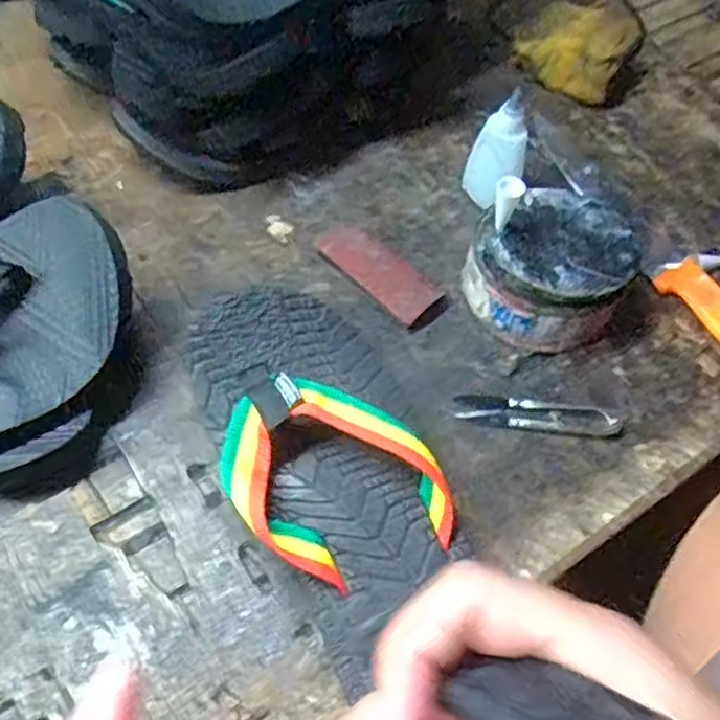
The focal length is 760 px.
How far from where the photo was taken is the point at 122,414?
1.506ft

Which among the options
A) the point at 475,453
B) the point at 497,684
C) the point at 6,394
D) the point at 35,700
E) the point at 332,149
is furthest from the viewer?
the point at 332,149

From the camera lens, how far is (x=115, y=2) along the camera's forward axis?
1.650 ft

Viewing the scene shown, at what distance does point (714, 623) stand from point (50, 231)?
0.463 m

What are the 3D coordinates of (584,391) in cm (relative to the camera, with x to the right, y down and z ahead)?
(14.8, 2.1, 50.1)

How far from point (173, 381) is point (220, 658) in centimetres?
16.9

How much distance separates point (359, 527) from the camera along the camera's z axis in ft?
1.306

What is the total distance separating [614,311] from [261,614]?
0.306 m

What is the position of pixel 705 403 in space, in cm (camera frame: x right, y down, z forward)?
(22.6, 2.8, 49.6)

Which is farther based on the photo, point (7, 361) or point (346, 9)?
point (346, 9)

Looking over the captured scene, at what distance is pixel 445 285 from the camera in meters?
0.535

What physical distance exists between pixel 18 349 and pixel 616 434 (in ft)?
1.178

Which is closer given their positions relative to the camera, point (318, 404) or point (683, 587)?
point (318, 404)

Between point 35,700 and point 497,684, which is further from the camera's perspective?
point 35,700

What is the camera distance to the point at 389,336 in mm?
512

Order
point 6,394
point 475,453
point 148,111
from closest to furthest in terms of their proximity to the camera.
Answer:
point 6,394 → point 475,453 → point 148,111

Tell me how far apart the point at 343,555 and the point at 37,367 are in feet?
0.649

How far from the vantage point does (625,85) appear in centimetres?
65.1

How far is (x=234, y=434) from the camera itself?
407 mm

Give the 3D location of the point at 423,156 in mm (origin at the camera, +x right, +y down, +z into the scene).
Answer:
(51, -165, 616)

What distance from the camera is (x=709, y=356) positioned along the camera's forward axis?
1.690 feet

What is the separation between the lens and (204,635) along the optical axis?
0.394 metres

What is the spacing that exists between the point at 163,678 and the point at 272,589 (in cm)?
6.9
